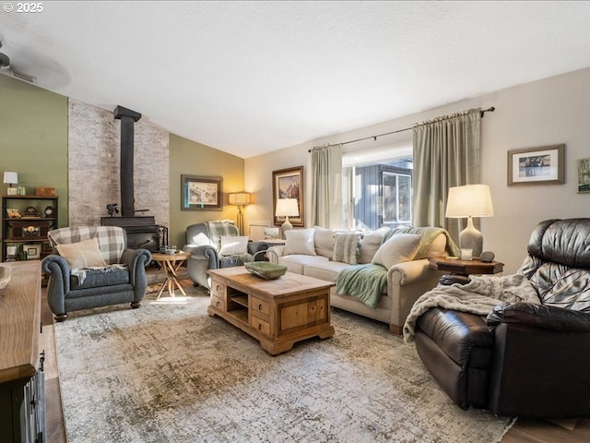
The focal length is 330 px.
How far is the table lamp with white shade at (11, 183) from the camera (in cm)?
472.3
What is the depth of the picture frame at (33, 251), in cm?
494.9
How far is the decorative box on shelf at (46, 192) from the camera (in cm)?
502.7
